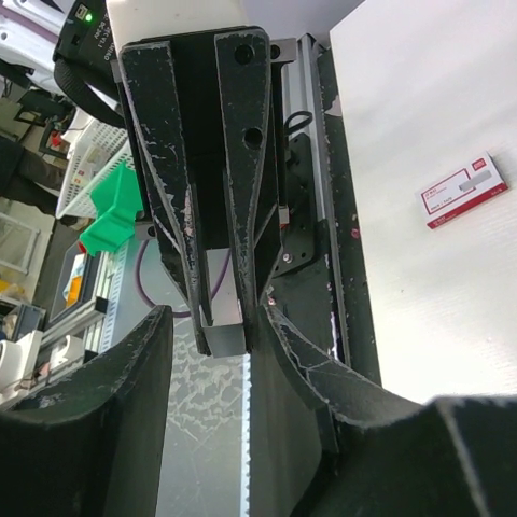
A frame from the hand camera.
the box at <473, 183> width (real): 3.6 centimetres
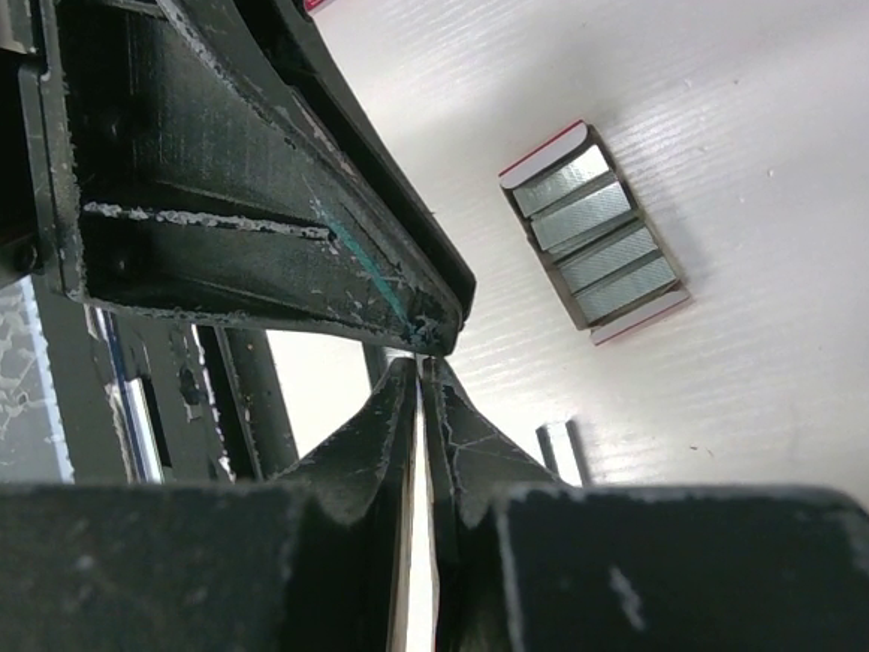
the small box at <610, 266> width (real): 4.1 centimetres
